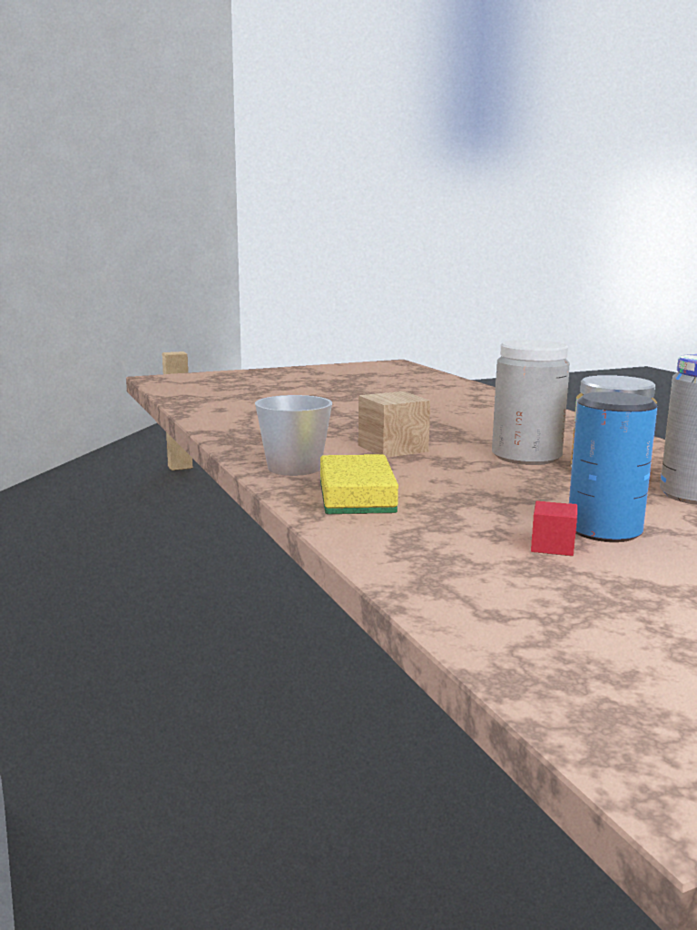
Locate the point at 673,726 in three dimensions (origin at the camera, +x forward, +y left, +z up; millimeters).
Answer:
(462, -180, -144)

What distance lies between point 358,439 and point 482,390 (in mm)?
428

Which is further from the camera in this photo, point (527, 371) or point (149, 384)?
point (149, 384)

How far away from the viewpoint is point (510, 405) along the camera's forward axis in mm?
949

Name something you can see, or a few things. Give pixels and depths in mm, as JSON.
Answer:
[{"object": "cube", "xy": [394, 423], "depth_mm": 982}, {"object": "can", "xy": [612, 464], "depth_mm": 706}]

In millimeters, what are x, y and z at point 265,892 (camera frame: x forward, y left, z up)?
(1412, 140, -721)

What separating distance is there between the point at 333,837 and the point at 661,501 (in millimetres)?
1014

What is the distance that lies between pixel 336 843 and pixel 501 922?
1.061ft

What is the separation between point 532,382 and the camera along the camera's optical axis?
36.65 inches

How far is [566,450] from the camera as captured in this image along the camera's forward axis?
102.8cm

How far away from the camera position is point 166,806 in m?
1.619

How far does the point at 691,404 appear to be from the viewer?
31.72 inches

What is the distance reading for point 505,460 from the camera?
0.972 metres

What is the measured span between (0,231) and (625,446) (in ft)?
10.694

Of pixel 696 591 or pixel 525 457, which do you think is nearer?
pixel 696 591

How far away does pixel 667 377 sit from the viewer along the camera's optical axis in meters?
6.268

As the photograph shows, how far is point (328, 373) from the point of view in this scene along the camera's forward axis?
5.049 feet

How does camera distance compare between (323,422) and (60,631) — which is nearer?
(323,422)
